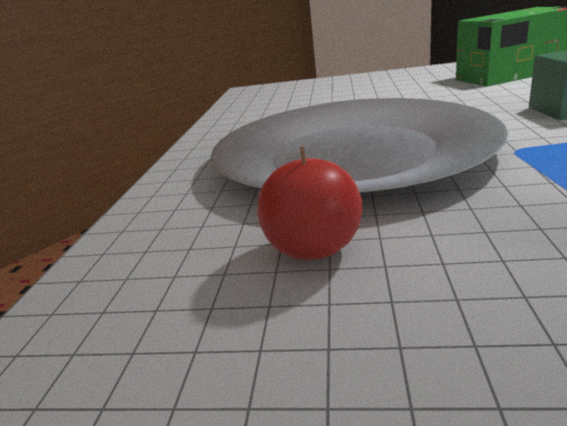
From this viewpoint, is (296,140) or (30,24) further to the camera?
(30,24)

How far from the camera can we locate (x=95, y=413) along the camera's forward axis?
181mm

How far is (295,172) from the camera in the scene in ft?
0.788

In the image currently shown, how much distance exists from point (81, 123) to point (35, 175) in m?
0.316

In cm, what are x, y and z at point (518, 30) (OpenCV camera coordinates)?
(29.6, -22.9, 55.3)

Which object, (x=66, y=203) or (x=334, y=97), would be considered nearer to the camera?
(x=334, y=97)

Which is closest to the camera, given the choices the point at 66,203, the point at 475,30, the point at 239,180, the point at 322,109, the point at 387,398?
the point at 387,398

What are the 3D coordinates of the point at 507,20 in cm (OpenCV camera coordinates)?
(27.8, -23.8, 54.3)

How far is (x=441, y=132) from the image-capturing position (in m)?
0.413

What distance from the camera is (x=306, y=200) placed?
0.752 feet

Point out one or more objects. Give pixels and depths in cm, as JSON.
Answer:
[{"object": "plate", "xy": [366, 141], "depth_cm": 42.8}]

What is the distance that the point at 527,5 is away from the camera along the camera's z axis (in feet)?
9.623

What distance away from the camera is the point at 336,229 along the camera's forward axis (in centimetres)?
23.4

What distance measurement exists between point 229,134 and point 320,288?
0.861ft

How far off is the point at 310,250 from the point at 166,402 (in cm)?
10.3

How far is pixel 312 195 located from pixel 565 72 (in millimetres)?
324

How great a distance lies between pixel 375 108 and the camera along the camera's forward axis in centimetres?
49.5

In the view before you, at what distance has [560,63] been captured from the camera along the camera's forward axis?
0.410 metres
